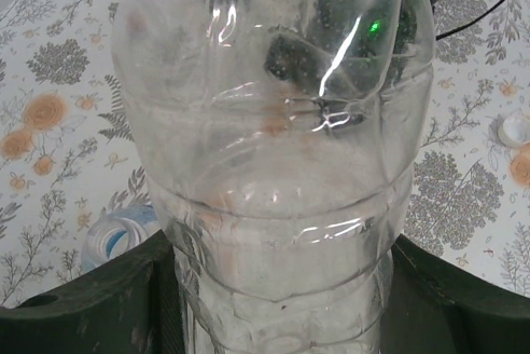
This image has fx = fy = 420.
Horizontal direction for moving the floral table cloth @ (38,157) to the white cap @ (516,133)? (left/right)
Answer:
Right.
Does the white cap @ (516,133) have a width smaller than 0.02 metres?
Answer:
No.
